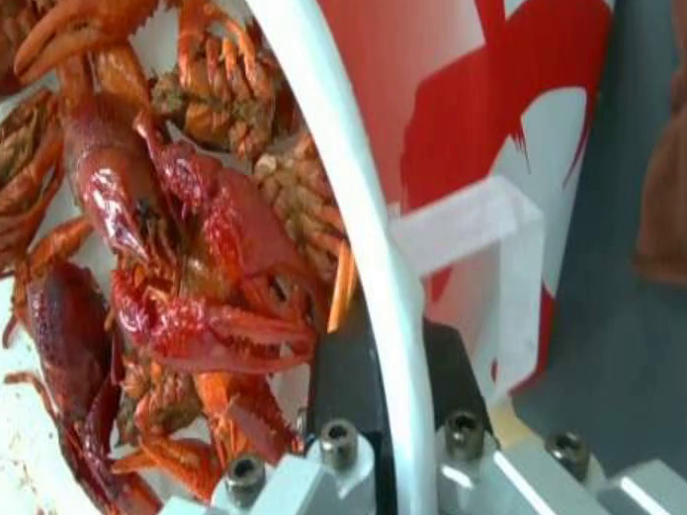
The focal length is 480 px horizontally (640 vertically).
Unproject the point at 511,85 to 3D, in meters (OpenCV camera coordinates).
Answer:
(0.112, -0.086, 0.325)

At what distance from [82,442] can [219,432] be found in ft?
0.179

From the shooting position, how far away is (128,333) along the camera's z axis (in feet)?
0.487

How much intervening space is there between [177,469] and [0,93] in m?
0.109

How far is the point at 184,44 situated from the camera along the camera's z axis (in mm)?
141

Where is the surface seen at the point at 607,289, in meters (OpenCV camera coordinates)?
(0.234, 0.021, 0.426)

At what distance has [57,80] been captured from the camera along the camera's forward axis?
6.08 inches

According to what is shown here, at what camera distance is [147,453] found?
0.160 meters

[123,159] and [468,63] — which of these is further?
[468,63]

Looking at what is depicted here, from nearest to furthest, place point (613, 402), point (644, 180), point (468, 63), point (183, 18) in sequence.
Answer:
point (183, 18), point (468, 63), point (644, 180), point (613, 402)

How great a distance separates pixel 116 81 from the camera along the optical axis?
5.85 inches

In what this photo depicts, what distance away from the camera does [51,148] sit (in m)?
0.160

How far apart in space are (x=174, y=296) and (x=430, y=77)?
19.3 cm

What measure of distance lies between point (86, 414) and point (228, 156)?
8.6cm

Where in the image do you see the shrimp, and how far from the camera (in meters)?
(161, 248), 0.143 meters

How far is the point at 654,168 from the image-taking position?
1.156 feet

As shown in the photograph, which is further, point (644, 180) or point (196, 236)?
point (644, 180)

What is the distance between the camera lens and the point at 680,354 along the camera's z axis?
0.382m
